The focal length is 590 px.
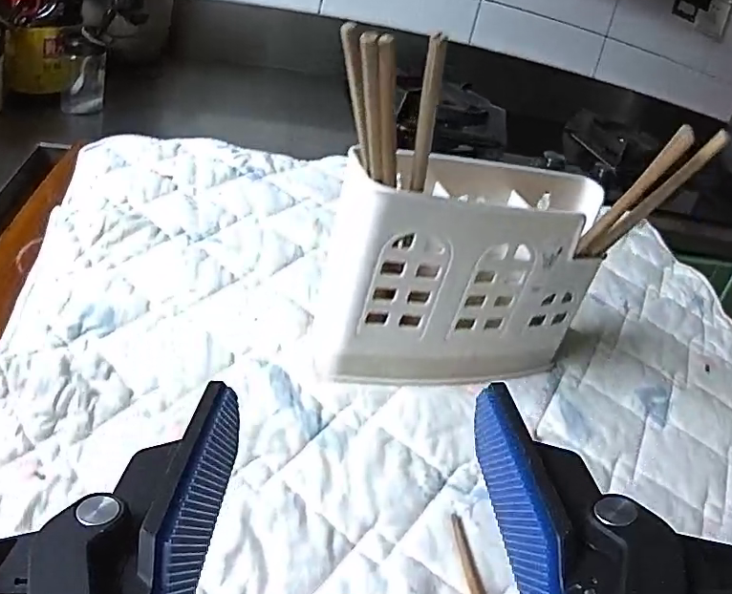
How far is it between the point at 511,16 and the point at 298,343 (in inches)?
41.46

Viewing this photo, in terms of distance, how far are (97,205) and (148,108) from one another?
1.179 ft

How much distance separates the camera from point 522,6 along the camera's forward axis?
3.787 feet

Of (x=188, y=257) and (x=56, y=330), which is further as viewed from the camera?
(x=188, y=257)

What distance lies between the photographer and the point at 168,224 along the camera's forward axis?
51.6 centimetres

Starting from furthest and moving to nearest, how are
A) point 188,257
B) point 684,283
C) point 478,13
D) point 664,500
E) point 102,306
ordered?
point 478,13 > point 684,283 > point 188,257 > point 102,306 > point 664,500

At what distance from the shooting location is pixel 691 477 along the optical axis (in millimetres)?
386

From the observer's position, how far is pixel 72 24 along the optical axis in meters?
0.704

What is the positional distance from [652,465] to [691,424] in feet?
0.262

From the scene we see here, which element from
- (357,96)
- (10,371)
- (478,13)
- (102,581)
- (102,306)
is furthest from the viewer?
(478,13)

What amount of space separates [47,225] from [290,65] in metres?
0.805

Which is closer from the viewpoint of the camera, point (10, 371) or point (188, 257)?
point (10, 371)

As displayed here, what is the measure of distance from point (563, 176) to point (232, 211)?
1.031ft

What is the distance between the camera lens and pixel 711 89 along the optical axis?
133.2 centimetres

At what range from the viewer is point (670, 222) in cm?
92.2

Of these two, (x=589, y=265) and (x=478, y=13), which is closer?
(x=589, y=265)

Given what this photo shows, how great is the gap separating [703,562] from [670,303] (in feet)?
2.011

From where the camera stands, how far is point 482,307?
39.1 cm

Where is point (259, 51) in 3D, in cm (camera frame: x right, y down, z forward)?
(-21.6, -49.6, 110.8)

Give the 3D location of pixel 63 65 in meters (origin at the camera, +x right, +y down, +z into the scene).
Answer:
(-0.429, -0.320, 0.708)

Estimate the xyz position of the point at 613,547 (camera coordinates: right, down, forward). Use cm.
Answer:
(3.5, 3.6, 7.4)

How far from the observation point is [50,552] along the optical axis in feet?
0.219

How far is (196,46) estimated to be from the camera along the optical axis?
107.5 cm
